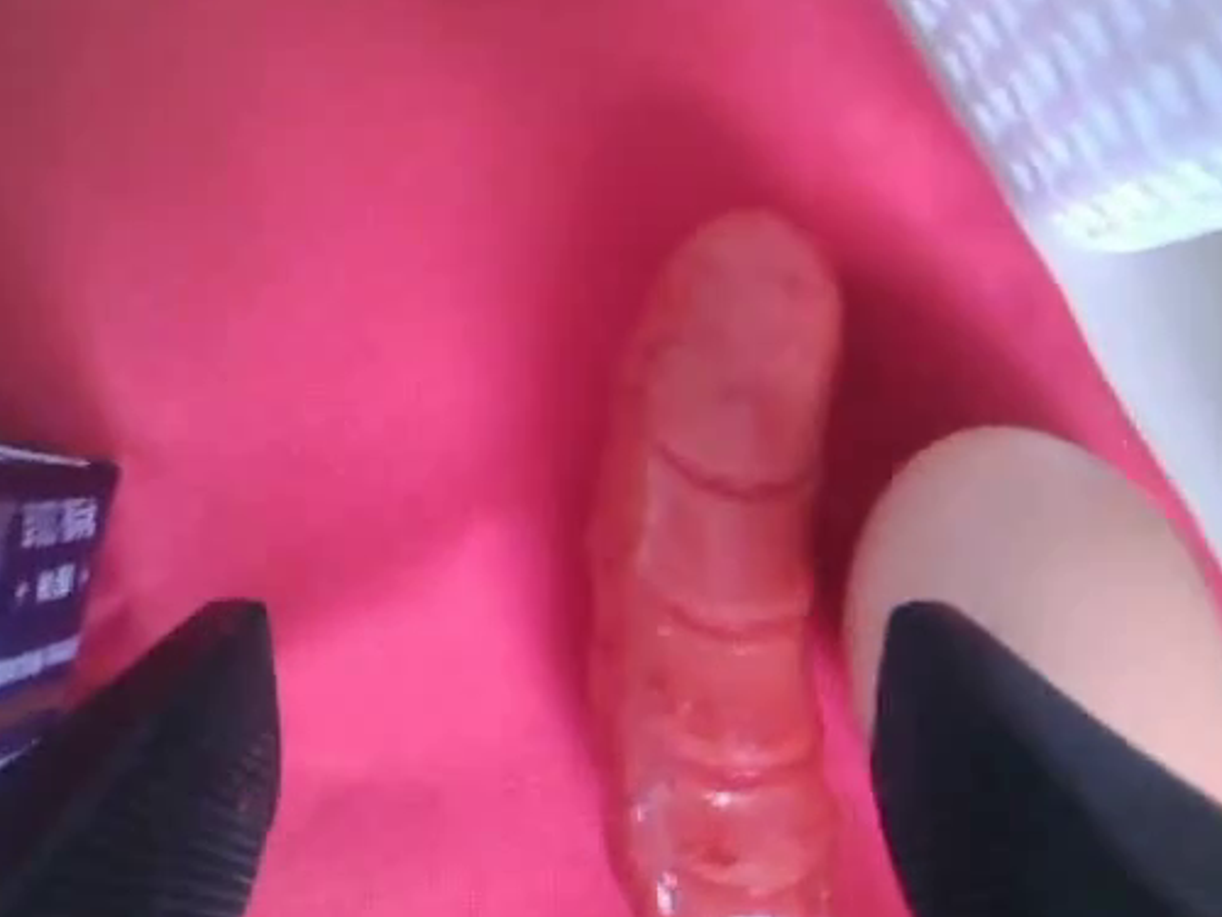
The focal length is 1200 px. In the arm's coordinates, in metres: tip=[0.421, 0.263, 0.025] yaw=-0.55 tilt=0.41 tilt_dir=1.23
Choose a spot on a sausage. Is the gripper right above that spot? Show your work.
Sausage: pixel (724, 597)
Spot straight below the gripper: (600, 644)
Gap right in the picture ≈ 0.015 m
Gap up in the picture ≈ 0.007 m
Picture right, in the arm's axes = (cos(yaw), sin(yaw)) = (cos(-0.55), sin(-0.55)) = (0.853, -0.523)
Picture up, in the arm's axes = (-sin(yaw), cos(yaw)) = (0.523, 0.853)
Move = gap right × picture right + gap up × picture up = 0.015 × (0.853, -0.523) + 0.007 × (0.523, 0.853) = (0.016, -0.002) m
New position = tip + move = (0.421, 0.263) + (0.016, -0.002) = (0.437, 0.261) m
Distance to move = √(0.016² + (-0.002)²) = 0.016 m
Lined up (within 0.02 m)? 0.016 < 0.02, so yes
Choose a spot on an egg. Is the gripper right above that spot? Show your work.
Egg: pixel (1044, 597)
Spot straight below the gripper: (600, 644)
Gap right in the picture ≈ 0.047 m
Gap up in the picture ≈ 0.010 m
Picture right, in the arm's axes = (cos(yaw), sin(yaw)) = (cos(-0.55), sin(-0.55)) = (0.853, -0.523)
Picture up, in the arm's axes = (-sin(yaw), cos(yaw)) = (0.523, 0.853)
Move = gap right × picture right + gap up × picture up = 0.047 × (0.853, -0.523) + 0.010 × (0.523, 0.853) = (0.045, -0.016) m
New position = tip + move = (0.421, 0.263) + (0.045, -0.016) = (0.466, 0.247) m
Distance to move = √(0.045² + (-0.016)²) = 0.048 m
Lined up (within 0.02 m)? 0.048 ≥ 0.02, so no
